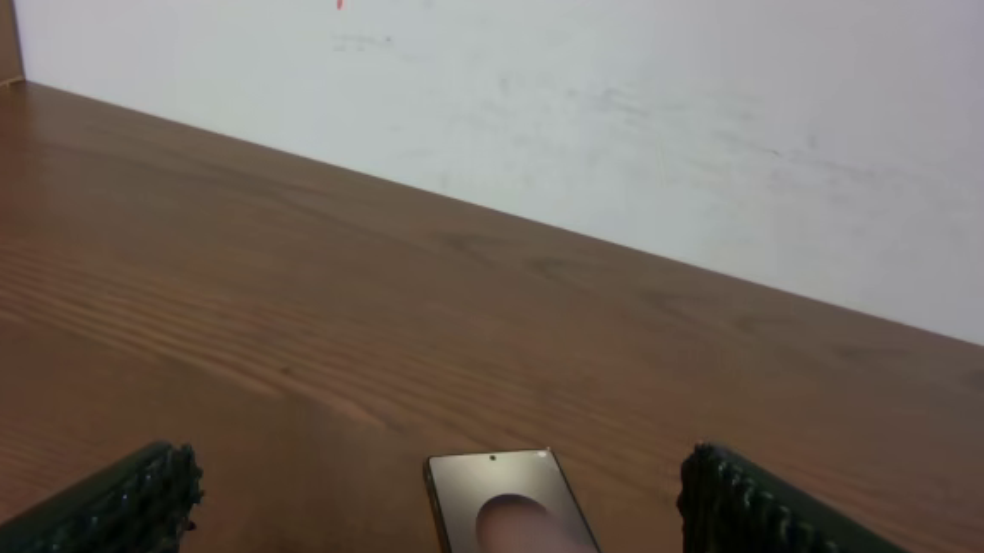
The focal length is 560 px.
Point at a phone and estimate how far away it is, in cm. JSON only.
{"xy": [514, 533], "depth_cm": 27.0}
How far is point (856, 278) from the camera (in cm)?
60.4
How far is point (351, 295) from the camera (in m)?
0.423
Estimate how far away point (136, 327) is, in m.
0.341
